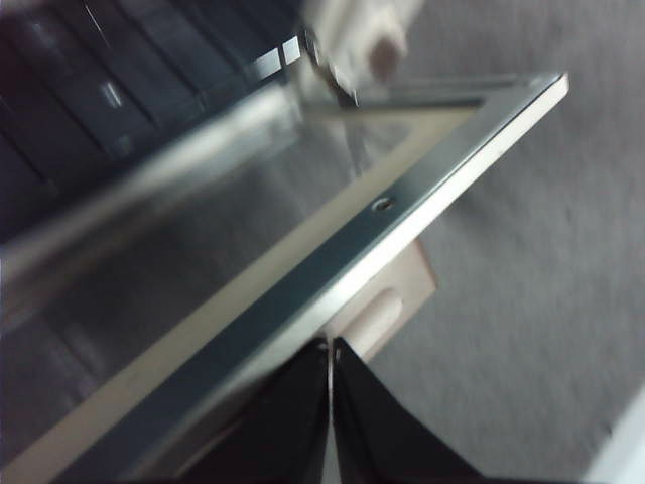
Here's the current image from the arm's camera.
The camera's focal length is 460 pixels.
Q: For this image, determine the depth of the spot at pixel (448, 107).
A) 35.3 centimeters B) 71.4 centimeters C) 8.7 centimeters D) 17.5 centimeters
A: D
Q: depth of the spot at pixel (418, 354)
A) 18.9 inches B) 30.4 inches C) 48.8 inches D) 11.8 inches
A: D
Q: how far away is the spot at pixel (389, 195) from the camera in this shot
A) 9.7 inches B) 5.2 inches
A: B
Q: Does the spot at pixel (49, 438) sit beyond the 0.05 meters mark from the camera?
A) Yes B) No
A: A
